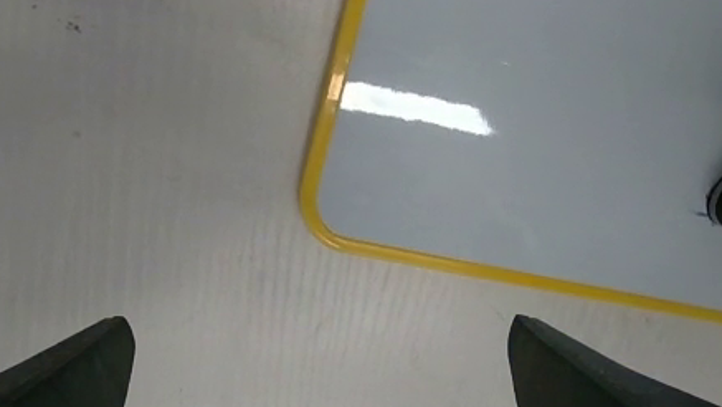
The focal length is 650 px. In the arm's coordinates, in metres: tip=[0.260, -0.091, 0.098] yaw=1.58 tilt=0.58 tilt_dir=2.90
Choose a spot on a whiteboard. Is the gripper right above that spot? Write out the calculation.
Whiteboard: at (570, 35)
Going straight down, the gripper lands at: (282, 225)
Gap right in the image ≈ 0.102 m
Gap up in the image ≈ 0.064 m
Image right, in the arm's axes = (cos(yaw), sin(yaw)) = (cos(1.58), sin(1.58)) = (-0.009, 1.000)
Image up, in the arm's axes = (-sin(yaw), cos(yaw)) = (-1.000, -0.009)
Move = gap right × image right + gap up × image up = 0.102 × (-0.009, 1.000) + 0.064 × (-1.000, -0.009) = (-0.065, 0.101) m
Target = tip + move = (0.260, -0.091) + (-0.065, 0.101) = (0.195, 0.010) m
Length of the move = √((-0.065)² + 0.101²) = 0.120 m
Lined up (within 0.02 m)? 0.120 ≥ 0.02, so no
